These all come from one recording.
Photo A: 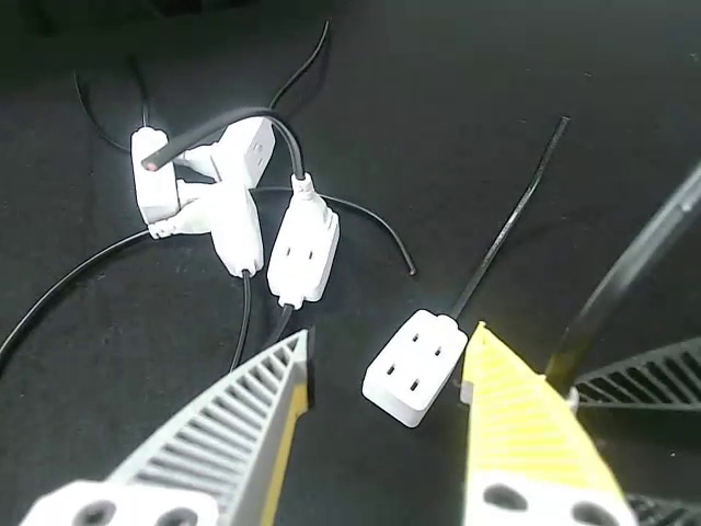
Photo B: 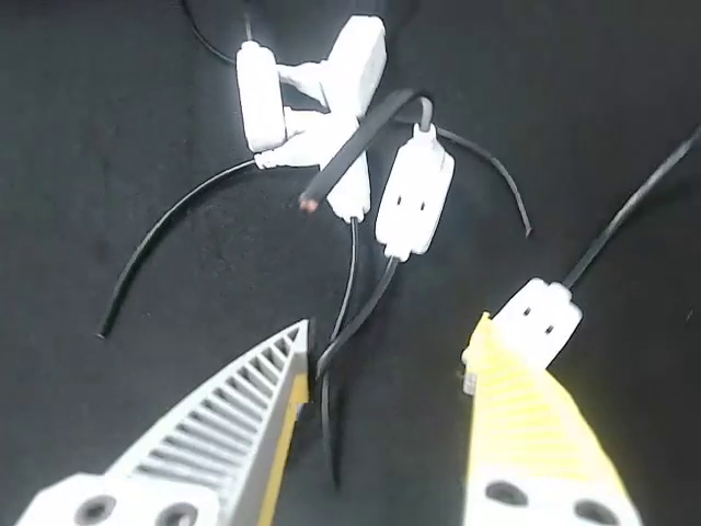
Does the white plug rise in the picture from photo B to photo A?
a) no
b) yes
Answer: a) no
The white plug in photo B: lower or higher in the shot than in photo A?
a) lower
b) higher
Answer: b) higher
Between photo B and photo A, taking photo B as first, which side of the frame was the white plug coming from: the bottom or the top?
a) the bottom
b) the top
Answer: b) the top
